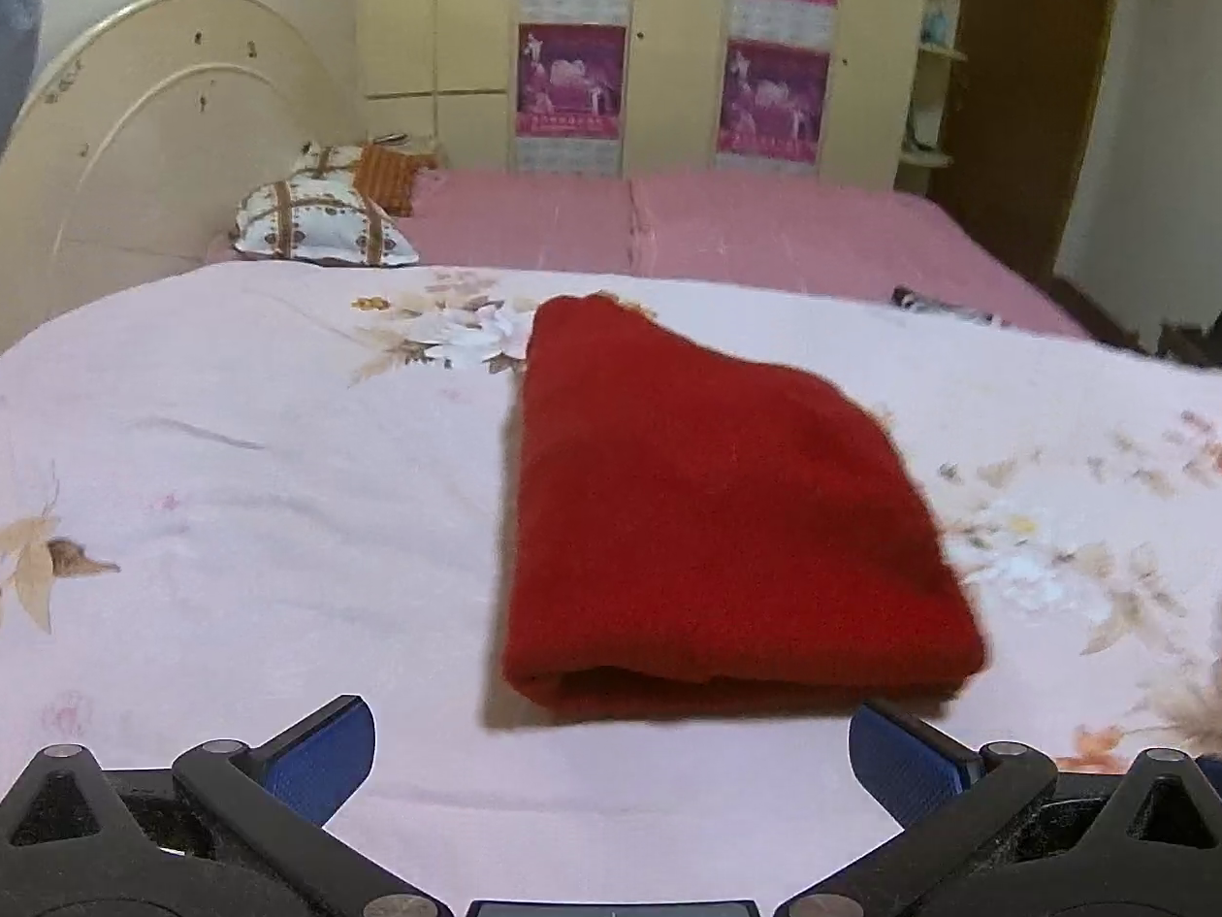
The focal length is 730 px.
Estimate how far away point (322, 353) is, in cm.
51.3
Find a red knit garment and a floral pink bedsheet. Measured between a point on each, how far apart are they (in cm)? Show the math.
Red knit garment: at (729, 539), depth ≈ 32.1 cm
Floral pink bedsheet: at (217, 504), depth ≈ 37.7 cm
Difference across the image ≈ 28.2 cm
Depth difference = 37.7 - 32.1 = 5.6 cm
Straight-line distance = √(difference across the image² + depth difference²) = √(28.2² + 5.6²) = 28.8 cm
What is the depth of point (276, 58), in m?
1.502
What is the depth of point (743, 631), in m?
0.291
